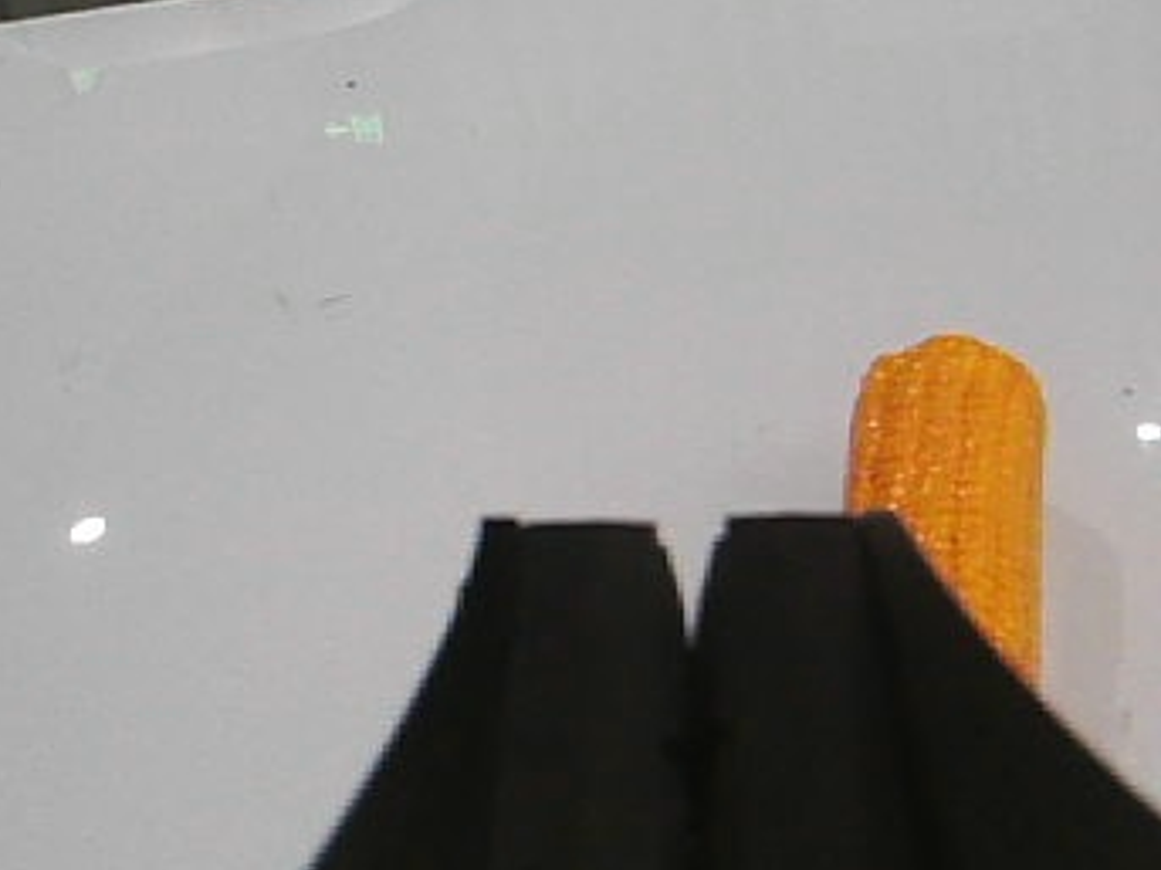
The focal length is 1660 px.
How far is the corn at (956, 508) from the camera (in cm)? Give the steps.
Physical span ≈ 4.5 cm
Edges: (847, 506), (1043, 510)
Span in the image = √((1043 − 847)² + (510 − 506)²) = 196 px
Distance from the camera = focal length × physical span ÷ span in the image = 1660 × 4.5 ÷ 196 = 38.1 cm
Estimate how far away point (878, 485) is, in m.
0.369
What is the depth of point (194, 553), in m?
0.461
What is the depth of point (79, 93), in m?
0.840
